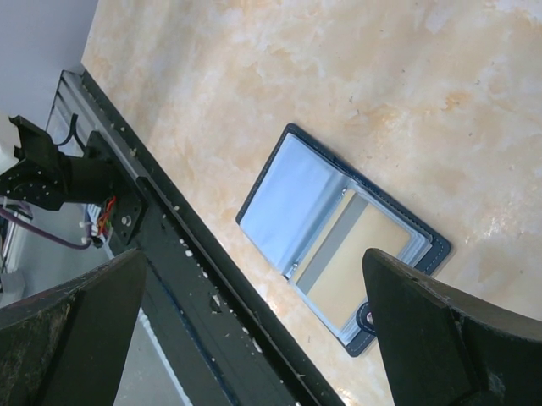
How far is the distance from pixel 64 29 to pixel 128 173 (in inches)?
14.00

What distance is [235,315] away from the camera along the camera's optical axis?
34.1 centimetres

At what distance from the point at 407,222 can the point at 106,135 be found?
1.500 feet

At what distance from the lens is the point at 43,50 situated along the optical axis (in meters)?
0.63

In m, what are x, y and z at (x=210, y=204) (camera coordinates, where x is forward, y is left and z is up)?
(0.373, 0.062, -0.001)

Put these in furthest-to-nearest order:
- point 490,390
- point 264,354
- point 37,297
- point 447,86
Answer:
point 264,354, point 447,86, point 37,297, point 490,390

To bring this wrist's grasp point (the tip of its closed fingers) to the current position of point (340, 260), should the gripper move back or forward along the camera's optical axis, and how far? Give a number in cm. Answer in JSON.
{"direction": "forward", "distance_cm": 11.0}

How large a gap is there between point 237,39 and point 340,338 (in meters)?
0.29

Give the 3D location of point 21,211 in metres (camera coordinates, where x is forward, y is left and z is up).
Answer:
(0.743, 0.518, -0.019)

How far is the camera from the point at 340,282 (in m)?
0.26

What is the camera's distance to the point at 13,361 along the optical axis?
67mm

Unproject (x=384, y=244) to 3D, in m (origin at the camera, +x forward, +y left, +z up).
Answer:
(0.239, -0.073, -0.027)

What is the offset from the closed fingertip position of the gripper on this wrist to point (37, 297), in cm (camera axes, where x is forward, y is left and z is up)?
(-5.7, 5.3, -0.3)

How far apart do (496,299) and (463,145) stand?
0.09m

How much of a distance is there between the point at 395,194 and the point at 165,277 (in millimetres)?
281

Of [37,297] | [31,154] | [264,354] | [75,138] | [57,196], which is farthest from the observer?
[75,138]

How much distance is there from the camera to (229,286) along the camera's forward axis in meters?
0.35

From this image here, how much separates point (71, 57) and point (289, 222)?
60.9 cm

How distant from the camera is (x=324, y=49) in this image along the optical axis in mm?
289

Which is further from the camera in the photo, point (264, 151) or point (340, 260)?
point (264, 151)

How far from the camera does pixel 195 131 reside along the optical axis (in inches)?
15.57

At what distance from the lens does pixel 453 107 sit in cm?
22.4

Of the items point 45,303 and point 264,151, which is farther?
point 264,151

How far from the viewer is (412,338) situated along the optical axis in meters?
0.10

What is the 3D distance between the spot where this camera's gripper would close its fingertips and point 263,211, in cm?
16.1

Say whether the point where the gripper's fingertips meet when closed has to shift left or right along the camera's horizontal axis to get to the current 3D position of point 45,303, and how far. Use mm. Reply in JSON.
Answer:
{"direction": "left", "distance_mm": 47}

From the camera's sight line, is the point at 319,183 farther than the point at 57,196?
No
